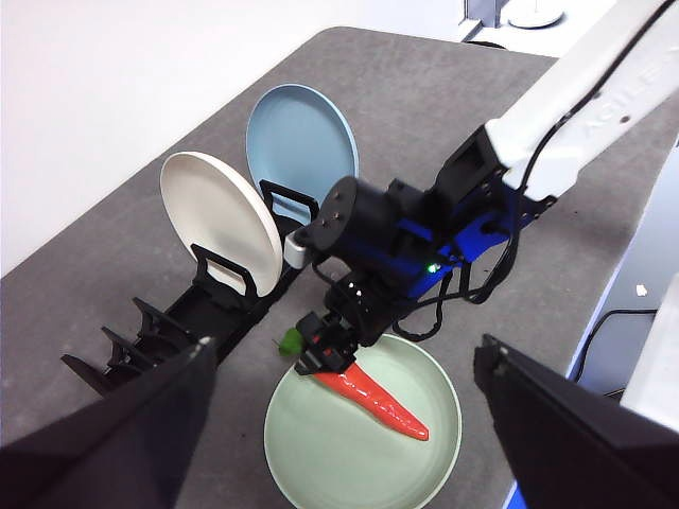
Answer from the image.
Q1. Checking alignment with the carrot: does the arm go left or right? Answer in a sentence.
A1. For the carrot, it's right.

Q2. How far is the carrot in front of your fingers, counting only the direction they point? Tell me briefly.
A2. Approx. 11.6 in.

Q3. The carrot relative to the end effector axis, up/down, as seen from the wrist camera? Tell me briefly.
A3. Approximately 9.2 in down.

